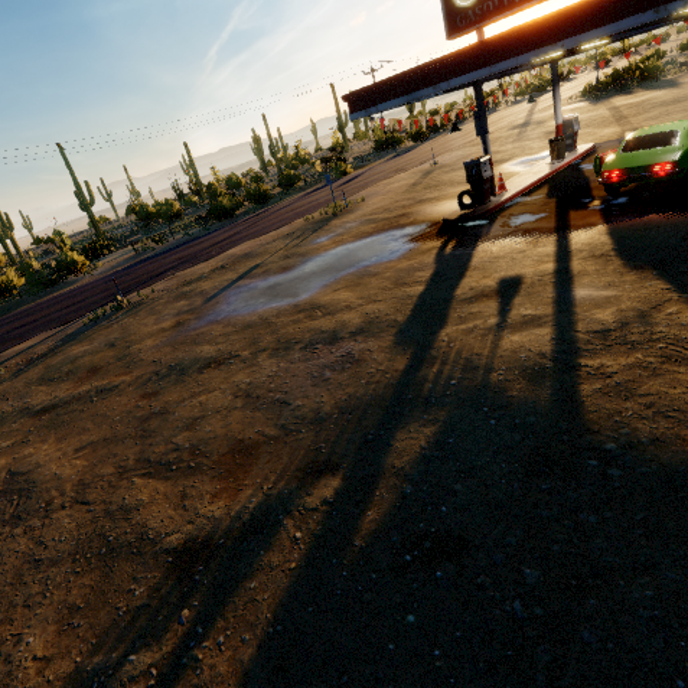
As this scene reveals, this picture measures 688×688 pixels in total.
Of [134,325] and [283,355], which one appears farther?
[134,325]

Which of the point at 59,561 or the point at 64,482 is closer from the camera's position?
the point at 59,561

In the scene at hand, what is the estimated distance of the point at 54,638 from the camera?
4.76 metres

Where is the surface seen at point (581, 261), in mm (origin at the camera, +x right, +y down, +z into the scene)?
(4893, -1719, 9911)

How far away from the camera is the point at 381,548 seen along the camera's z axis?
189 inches

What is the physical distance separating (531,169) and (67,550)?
819 inches

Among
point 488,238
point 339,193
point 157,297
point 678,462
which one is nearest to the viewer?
point 678,462

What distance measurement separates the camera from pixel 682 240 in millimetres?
9462

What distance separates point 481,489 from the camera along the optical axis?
5.16m

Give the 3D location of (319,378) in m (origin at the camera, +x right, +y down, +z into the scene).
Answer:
(-0.46, 0.61, 8.25)

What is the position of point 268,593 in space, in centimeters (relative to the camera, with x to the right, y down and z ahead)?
(-77, 250, 465)

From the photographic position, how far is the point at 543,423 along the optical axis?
5821mm

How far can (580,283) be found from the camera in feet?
29.6

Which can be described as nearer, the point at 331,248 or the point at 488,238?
the point at 488,238

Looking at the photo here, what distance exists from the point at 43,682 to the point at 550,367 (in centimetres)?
698

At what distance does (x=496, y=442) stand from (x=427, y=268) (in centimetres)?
713

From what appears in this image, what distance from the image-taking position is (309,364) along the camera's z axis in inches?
349

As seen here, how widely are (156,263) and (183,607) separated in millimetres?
22233

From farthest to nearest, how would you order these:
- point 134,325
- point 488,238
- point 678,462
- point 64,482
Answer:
point 134,325
point 488,238
point 64,482
point 678,462

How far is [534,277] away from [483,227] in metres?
5.10

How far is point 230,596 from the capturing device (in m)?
4.72

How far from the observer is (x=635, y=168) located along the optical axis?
12485 mm

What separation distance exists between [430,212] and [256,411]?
12954 mm
